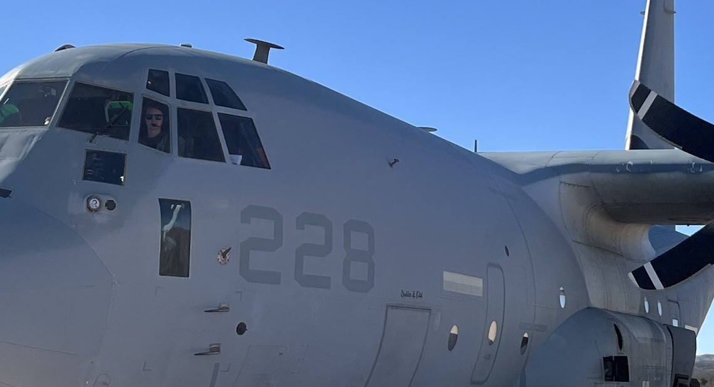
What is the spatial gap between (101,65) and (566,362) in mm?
6369

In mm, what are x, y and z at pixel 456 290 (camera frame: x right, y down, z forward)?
(955, 934, 9995)

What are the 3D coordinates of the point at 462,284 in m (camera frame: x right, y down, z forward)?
(1.03, 0.89, 10.11)

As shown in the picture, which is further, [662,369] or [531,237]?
[662,369]

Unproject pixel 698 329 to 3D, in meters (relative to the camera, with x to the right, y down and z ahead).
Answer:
(5.72, 2.29, 17.33)

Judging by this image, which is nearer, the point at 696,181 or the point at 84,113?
the point at 84,113

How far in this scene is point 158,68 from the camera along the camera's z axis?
27.4 ft

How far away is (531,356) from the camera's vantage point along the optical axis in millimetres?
11573

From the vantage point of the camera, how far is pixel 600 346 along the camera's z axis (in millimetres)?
12325

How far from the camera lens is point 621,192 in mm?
13410

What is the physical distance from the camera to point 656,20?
20.3 m

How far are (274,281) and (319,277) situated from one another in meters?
0.50

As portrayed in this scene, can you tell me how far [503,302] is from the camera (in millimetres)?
10786

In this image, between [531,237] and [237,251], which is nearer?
[237,251]

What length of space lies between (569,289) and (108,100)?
658 cm

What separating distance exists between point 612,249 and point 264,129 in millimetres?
7220

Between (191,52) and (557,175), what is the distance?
19.9 feet

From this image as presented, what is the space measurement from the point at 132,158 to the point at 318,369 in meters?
2.26

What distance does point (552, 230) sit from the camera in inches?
498

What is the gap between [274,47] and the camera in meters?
10.4

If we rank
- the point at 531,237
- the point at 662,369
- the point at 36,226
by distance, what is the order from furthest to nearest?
the point at 662,369
the point at 531,237
the point at 36,226

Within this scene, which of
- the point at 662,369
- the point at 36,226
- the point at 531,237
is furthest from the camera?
the point at 662,369

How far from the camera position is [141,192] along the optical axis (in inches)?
298
